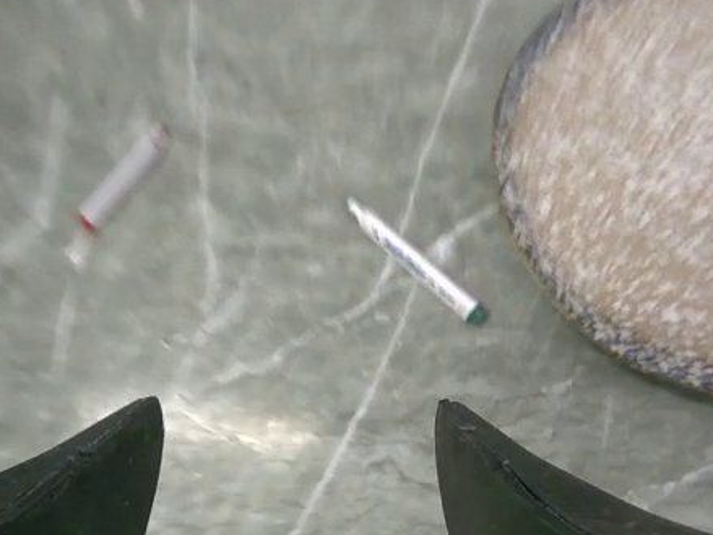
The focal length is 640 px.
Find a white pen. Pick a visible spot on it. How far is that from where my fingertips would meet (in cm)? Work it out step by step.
Where the fingertips would meet: pixel (295, 416), depth ≈ 14.9 cm
White pen: pixel (408, 257), depth ≈ 37.2 cm
Ahead = object depth - fingertip depth = 37.2 - 14.9 = 22.3 cm
Right of the fingertips ≈ 5.8 cm
Down from the fingertips ≈ -6.5 cm
Total distance = √(ahead² + right² + down²) = √(22.3² + 5.8² + (-6.5)²) = 23.9 cm
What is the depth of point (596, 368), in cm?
34.8
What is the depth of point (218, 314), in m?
0.389
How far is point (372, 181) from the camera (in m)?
0.397
